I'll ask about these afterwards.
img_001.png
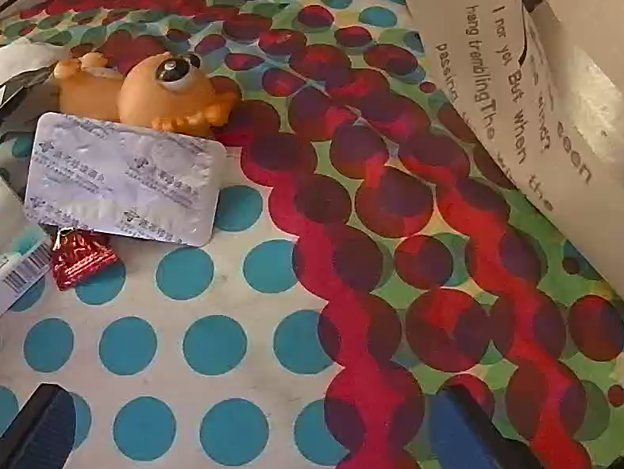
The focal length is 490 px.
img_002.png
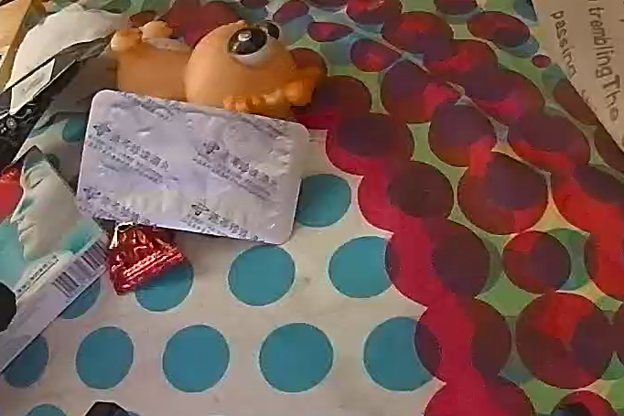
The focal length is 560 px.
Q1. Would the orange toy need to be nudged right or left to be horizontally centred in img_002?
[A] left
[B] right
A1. [B]

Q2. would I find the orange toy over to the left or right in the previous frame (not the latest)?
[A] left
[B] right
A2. [A]

